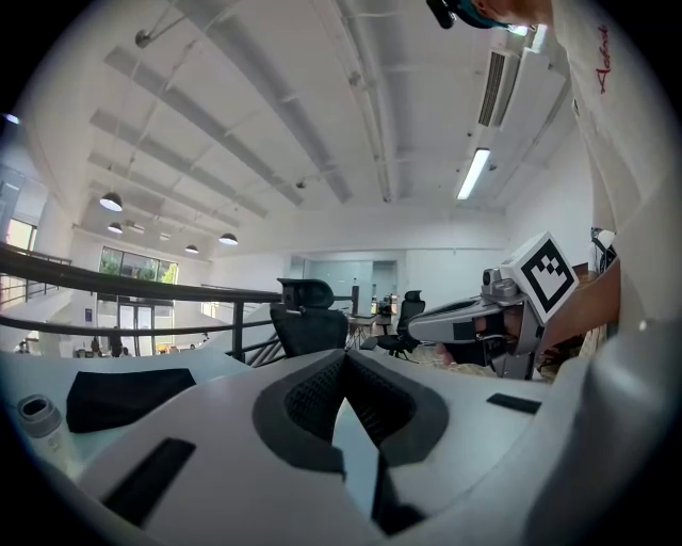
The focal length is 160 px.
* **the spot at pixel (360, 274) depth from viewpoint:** 5.1 metres
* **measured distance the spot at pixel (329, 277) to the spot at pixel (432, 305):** 3.2 metres
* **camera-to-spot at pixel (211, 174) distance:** 3.0 metres
